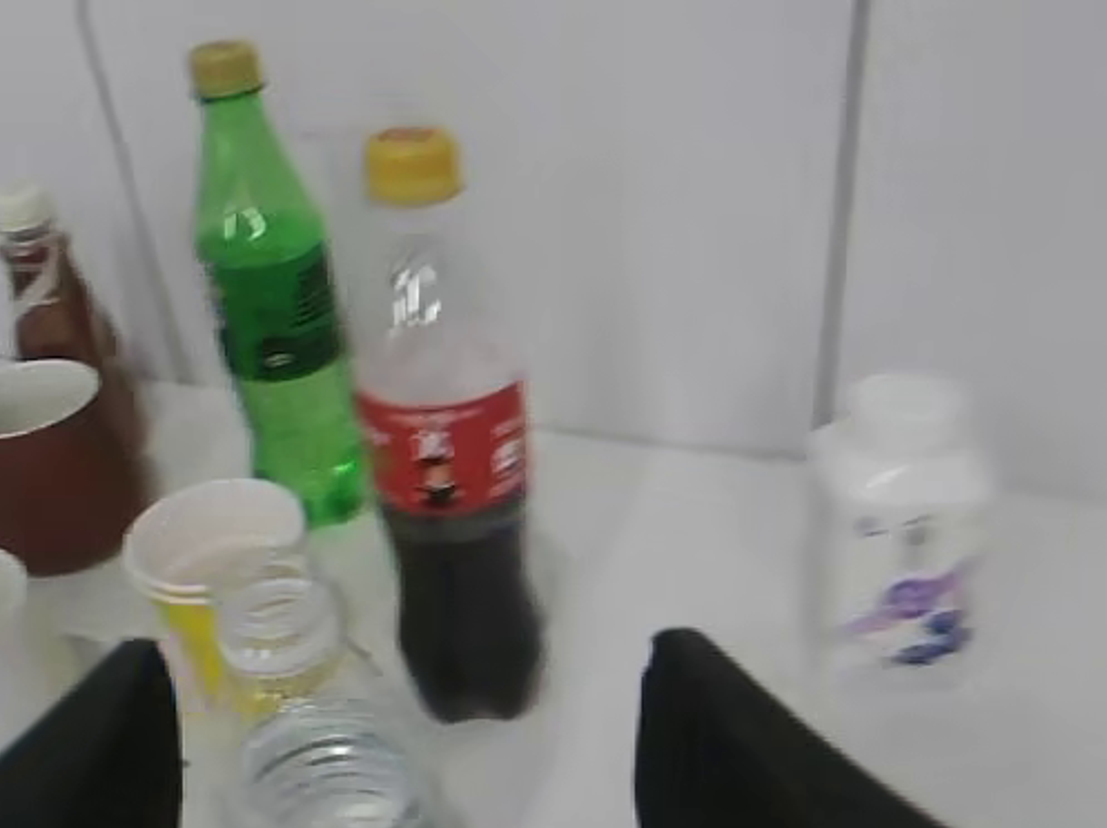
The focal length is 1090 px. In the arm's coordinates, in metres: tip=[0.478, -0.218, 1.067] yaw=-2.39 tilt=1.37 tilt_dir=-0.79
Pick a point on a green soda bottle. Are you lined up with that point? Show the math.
Green soda bottle: at (263, 257)
Spot straight below the gripper: below the picture
Error right in the picture ≈ -0.081 m
Error up in the picture ≈ 0.410 m
Picture right, in the arm's axes = (cos(yaw), sin(yaw)) = (cos(-2.39), sin(-2.39)) = (-0.731, -0.683)
Picture up, in the arm's axes = (-sin(yaw), cos(yaw)) = (0.683, -0.731)
Move = error right * picture right + error up * picture up = -0.081 * (-0.731, -0.683) + 0.410 * (0.683, -0.731) = (0.339, -0.244) m
Goal = tip + move = (0.478, -0.218) + (0.339, -0.244) = (0.817, -0.462) m
Distance to move = sqrt(0.339^2 + (-0.244)^2) = 0.418 m
Lined up (within 0.02 m)? 0.418 >= 0.02, so no
